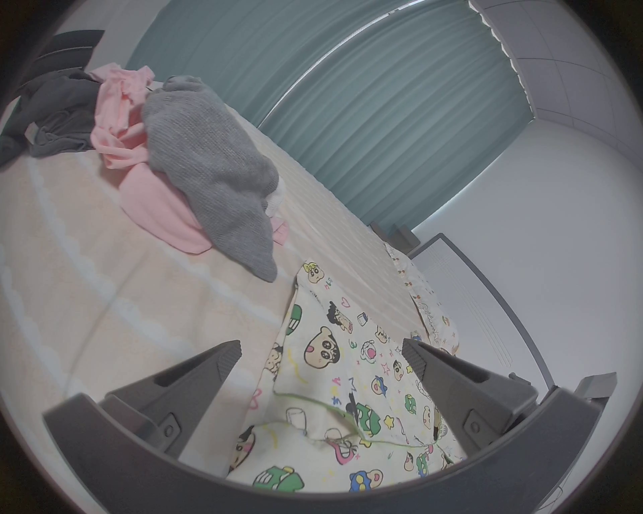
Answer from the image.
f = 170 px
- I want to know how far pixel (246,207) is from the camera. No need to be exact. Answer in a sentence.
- Seen from the camera, pixel (246,207) lies at a depth of 0.19 m.
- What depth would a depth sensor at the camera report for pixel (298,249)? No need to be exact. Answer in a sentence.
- Along the camera's viewing axis, pixel (298,249) is 0.33 m out.
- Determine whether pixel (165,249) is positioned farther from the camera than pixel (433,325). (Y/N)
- N
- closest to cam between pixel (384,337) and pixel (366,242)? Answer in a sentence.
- Measured from the camera, the closer of pixel (384,337) and pixel (366,242) is pixel (384,337).
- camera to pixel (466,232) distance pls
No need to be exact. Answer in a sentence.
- From the viewpoint of this photo, pixel (466,232) is 1.14 m away.
